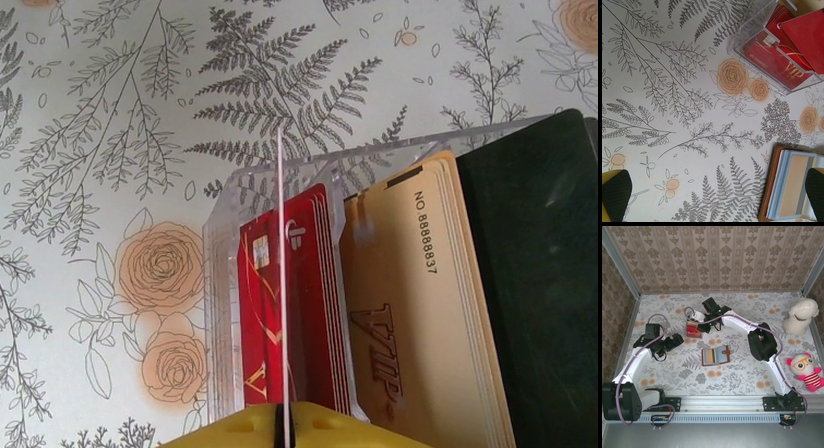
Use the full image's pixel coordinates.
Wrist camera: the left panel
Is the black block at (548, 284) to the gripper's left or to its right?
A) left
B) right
B
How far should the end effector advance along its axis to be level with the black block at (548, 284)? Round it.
3 centimetres
